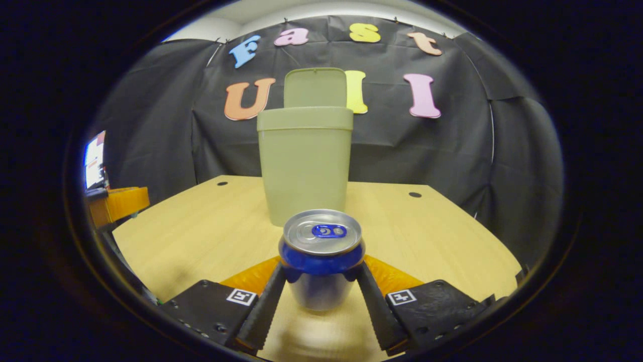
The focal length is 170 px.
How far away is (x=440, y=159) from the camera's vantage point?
64.5 centimetres

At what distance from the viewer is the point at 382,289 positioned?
75mm

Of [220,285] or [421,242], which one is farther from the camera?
[421,242]

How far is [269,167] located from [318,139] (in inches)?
4.99

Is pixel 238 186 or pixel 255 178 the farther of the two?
pixel 255 178

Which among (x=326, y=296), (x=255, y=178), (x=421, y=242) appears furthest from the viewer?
(x=255, y=178)

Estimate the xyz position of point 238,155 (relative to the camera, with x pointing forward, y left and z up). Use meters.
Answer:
(0.806, 0.486, 0.204)

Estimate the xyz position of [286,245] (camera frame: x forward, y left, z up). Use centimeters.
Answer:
(10.1, 2.6, -4.5)

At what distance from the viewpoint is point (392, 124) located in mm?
667

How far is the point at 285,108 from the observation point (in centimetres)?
27.0

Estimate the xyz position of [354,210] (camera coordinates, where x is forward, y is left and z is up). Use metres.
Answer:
(0.474, -0.094, -0.082)

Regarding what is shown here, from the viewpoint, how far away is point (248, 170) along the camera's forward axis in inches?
32.78

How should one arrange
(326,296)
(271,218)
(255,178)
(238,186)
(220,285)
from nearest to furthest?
(220,285)
(326,296)
(271,218)
(238,186)
(255,178)

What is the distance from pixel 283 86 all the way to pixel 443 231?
1.009 meters

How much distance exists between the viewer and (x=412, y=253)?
26.9 centimetres

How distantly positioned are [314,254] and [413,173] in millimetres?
791

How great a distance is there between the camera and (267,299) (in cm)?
6.7

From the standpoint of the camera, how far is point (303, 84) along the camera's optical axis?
40.0 centimetres

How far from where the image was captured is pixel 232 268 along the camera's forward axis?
0.725ft

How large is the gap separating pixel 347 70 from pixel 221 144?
0.865 metres

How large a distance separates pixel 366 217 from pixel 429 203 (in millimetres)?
276

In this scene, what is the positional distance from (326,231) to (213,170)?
1047 millimetres

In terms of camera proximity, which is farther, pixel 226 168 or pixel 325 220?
pixel 226 168
